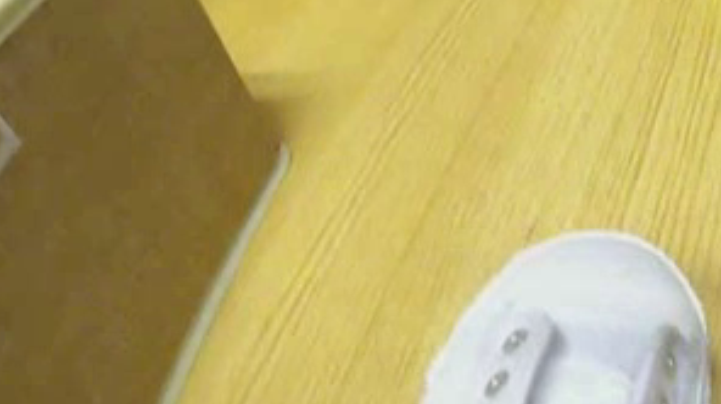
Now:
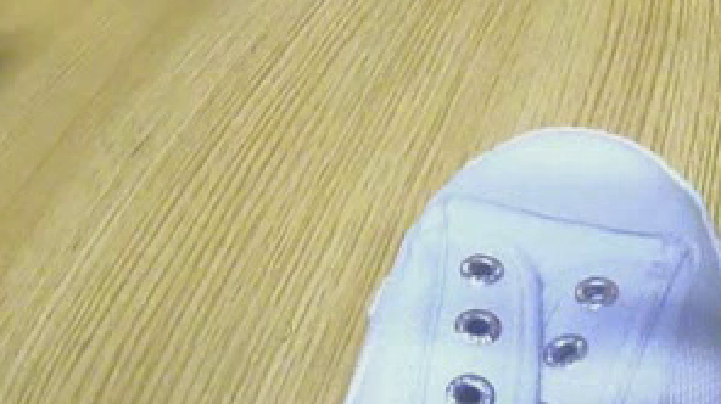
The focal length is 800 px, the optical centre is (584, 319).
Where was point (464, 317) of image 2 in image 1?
out of view
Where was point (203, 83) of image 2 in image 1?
[575, 165]
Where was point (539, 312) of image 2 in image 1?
out of view
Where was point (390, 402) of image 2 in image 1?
out of view
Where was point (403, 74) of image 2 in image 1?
out of view
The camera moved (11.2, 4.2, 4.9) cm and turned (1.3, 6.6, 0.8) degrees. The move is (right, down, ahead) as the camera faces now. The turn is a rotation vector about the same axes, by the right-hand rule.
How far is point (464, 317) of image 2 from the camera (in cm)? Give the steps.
Same point in image 1: out of view, so can't triangulate
Depth ≈ 16.6 cm
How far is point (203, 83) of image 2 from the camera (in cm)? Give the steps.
Same point in image 1: (575, 165)
Lens distortion: too large to triangulate
Depth ≈ 28.8 cm
